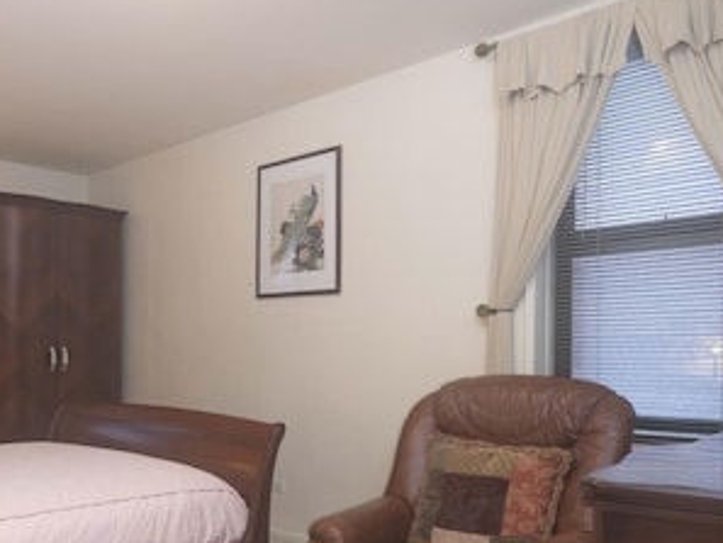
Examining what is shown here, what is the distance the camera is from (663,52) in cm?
306

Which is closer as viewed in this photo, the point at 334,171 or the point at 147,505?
the point at 147,505

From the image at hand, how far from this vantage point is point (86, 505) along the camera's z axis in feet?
7.00

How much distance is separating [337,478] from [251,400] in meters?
0.81

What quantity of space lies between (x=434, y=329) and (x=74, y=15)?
2229 mm

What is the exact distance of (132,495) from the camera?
230cm

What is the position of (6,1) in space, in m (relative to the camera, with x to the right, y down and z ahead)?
(-1.48, -1.12, 2.73)

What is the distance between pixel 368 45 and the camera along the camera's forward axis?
3.53 meters

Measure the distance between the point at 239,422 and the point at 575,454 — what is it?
1286mm

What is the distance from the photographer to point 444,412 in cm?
284

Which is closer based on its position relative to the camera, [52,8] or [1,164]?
[52,8]

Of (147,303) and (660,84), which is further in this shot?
(147,303)

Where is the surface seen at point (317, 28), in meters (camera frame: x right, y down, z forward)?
(-0.23, -1.09, 3.28)

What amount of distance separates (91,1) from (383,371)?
7.42 ft

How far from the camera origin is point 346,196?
3974mm

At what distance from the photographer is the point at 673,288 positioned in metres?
3.12

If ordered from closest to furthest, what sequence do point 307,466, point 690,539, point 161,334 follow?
1. point 690,539
2. point 307,466
3. point 161,334

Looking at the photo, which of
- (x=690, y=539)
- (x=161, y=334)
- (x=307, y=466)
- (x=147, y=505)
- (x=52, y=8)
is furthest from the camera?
(x=161, y=334)

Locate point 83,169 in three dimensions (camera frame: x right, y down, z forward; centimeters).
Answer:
(-225, -84, 534)

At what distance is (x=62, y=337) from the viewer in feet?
14.6

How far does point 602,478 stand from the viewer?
3.75 feet

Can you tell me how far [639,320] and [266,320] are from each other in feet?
6.67

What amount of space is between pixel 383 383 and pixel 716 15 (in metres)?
2.03
